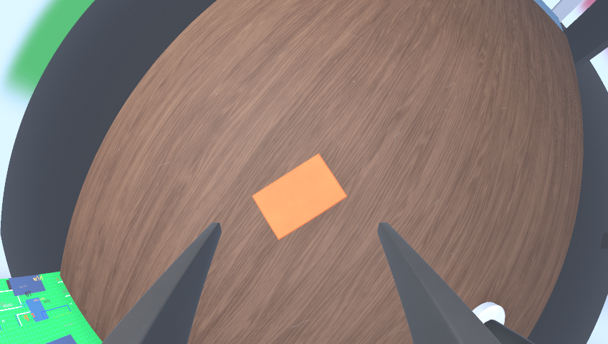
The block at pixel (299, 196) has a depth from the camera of 21 centimetres.
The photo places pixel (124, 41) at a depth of 120 centimetres.
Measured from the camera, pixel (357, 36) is 28 centimetres away.
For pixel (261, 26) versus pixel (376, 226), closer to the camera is pixel (376, 226).
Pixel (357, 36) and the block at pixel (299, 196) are 25 centimetres apart.
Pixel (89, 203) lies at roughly 27 centimetres from the camera.
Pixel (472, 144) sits 25 centimetres from the camera.
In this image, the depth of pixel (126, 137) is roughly 28 centimetres.
